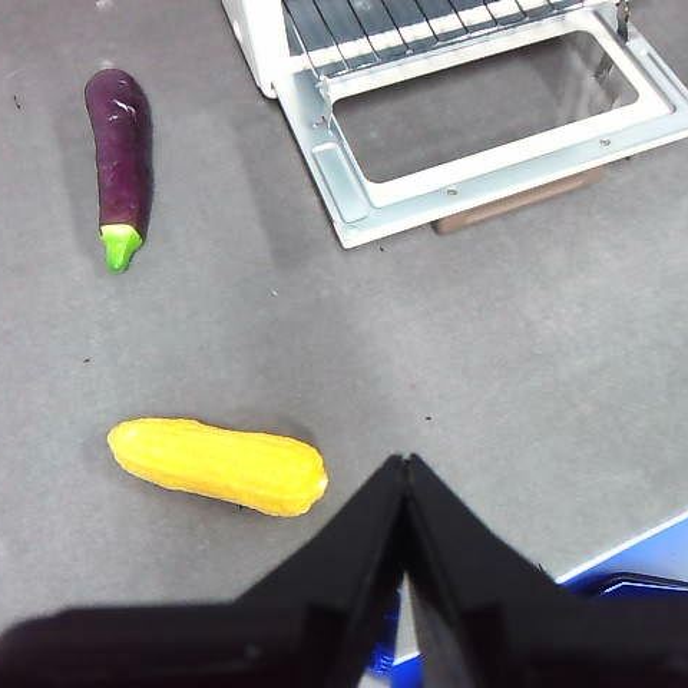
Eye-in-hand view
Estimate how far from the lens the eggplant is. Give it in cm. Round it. 48 cm
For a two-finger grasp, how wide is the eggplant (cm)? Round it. 4 cm
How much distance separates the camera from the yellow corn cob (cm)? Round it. 38 cm
